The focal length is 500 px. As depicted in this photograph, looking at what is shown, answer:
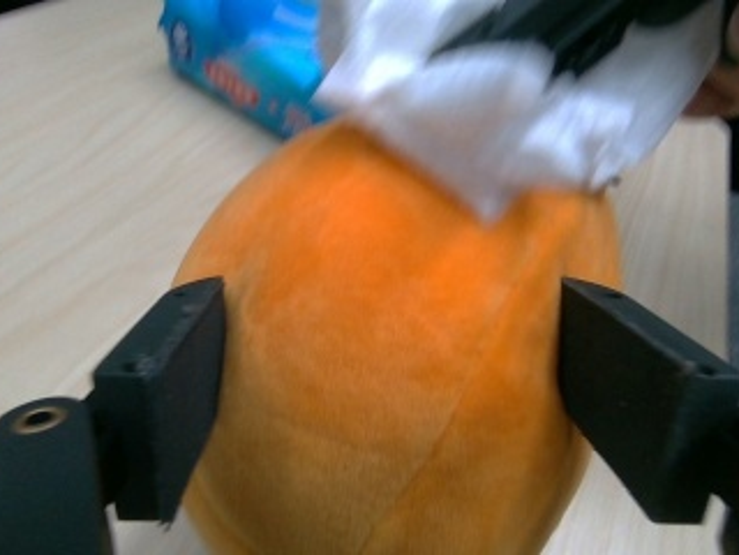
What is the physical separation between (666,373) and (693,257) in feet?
0.763

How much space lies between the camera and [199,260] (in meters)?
0.101

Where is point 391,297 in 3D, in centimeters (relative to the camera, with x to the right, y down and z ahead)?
(0.4, 0.4, 9.4)

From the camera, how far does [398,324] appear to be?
0.304ft

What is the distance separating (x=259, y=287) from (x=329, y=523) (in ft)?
0.129

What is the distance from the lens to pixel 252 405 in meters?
0.082

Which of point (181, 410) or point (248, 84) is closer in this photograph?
point (181, 410)

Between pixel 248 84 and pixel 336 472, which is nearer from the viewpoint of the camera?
pixel 336 472

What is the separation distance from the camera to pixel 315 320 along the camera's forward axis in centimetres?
8.1

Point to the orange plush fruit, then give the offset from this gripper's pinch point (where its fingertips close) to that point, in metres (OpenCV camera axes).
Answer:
(398, 382), offset (0.001, 0.011, -0.025)

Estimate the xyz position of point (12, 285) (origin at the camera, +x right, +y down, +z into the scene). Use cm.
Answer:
(-16.2, 0.4, 21.8)

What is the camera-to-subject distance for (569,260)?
93mm

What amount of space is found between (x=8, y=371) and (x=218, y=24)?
9.17 inches

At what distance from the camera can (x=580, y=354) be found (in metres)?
0.086

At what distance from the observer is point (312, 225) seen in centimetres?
9.2

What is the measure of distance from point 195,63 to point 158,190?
0.389 ft

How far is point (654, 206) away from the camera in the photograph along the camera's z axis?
292mm

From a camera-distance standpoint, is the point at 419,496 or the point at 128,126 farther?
the point at 128,126
